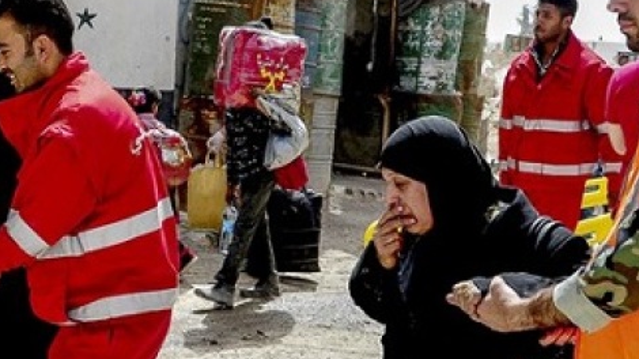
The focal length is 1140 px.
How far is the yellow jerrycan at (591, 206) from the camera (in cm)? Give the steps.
Opposite edges: (604, 174), (590, 245)
Real span: about 32.5 cm
Apparent span = sqrt((604 - 590)^2 + (245 - 174)^2) = 72 px
Distance = focal length * real span / apparent span = 1140 * 32.5 / 72 = 514.6 cm
